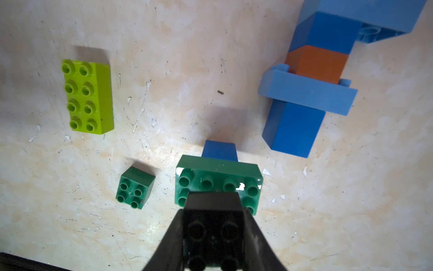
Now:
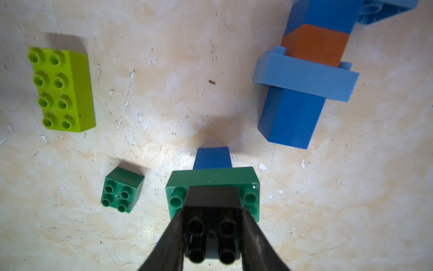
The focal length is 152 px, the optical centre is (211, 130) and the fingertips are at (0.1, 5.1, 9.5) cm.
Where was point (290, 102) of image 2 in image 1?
[292, 114]
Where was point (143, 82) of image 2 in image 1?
[157, 90]
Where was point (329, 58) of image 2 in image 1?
[329, 76]
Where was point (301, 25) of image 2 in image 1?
[304, 46]
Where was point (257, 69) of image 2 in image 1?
[262, 82]
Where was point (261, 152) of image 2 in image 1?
[265, 158]
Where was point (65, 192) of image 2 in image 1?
[83, 187]
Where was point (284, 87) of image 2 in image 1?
[287, 100]
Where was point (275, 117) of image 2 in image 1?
[278, 127]
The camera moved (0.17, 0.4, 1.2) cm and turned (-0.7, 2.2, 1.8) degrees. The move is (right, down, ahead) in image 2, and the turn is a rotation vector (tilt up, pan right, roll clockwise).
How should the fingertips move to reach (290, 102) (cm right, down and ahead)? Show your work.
Same point in image 1: (292, 114)
Lens distortion: small
Corrected for the turn = (292, 114) rotated by (0.7, -2.2, -1.8) degrees = (284, 110)
Disparity in y = 110 − 102 = 8 px, too small to triangulate
Estimated depth ≈ 11.1 cm
Right of the camera = (x − centre x) × depth ÷ focal length = (290 − 211) × 11.1 ÷ 152 = 5.8 cm
Down from the camera = (y − centre y) × depth ÷ focal length = (102 − 130) × 11.1 ÷ 152 = -2.0 cm
From the fingertips = (right, down, depth) − fingertips = (5.8, -2.0, 11.1) − (0.1, 5.1, 9.5) = (5.7, -7.1, 1.6) cm
Is that point where the fingertips would close? no
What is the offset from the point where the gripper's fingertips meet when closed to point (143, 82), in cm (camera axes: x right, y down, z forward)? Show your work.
Same point in image 1: (157, 90)
Lens distortion: small
Corrected for the turn = (157, 90) rotated by (0.7, -2.2, -1.8) degrees = (149, 89)
Disparity in y = 89 − 82 = 7 px, too small to triangulate
Estimated depth ≈ 14.1 cm
Right of the camera ≈ -6.4 cm
Down from the camera ≈ -4.2 cm
From the fingertips = (right, down, depth) − fingertips = (-6.4, -4.2, 14.1) − (0.1, 5.1, 9.5) = (-6.5, -9.3, 4.6) cm
Is that point where the fingertips would close? no
